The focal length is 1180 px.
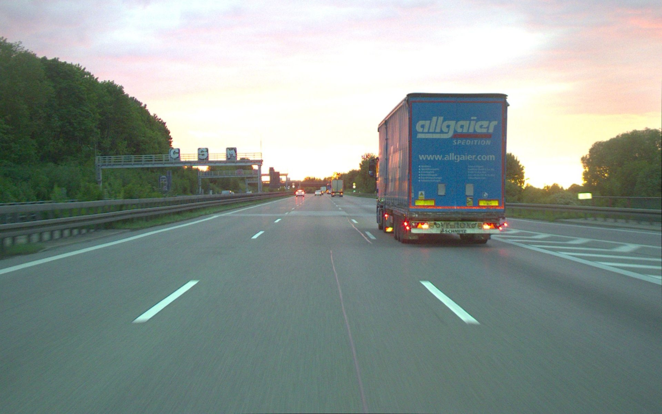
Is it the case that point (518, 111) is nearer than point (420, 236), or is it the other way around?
point (518, 111)

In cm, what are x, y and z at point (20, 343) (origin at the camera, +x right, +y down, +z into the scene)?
(-304, 137, 1163)

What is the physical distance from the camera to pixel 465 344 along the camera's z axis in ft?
37.9

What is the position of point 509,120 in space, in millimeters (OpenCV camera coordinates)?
(4521, -2055, 29632)

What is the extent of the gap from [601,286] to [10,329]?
9573 millimetres

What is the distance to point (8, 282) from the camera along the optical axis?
18963 millimetres

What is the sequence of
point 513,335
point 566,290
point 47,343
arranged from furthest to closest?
point 566,290 → point 513,335 → point 47,343

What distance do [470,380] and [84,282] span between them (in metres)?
10.4

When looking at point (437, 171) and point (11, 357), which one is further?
point (437, 171)

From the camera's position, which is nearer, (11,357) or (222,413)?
(222,413)

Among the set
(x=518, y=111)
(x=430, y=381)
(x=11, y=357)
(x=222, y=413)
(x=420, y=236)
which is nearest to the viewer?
(x=222, y=413)

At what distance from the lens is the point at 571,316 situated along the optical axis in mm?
14084

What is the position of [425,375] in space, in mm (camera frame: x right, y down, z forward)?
(785, 1391, 9598)

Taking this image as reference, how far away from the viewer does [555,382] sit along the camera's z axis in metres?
9.30

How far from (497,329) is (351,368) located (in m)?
3.11

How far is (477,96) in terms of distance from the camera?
29.7 meters

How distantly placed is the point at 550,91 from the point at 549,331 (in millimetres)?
17728

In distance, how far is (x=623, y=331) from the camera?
1253 cm

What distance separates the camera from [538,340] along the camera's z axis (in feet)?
39.0

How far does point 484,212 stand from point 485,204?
8.1 inches

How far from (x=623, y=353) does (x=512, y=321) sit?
2.52 metres

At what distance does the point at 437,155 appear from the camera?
1165 inches

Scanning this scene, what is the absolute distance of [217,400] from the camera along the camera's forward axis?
852 cm
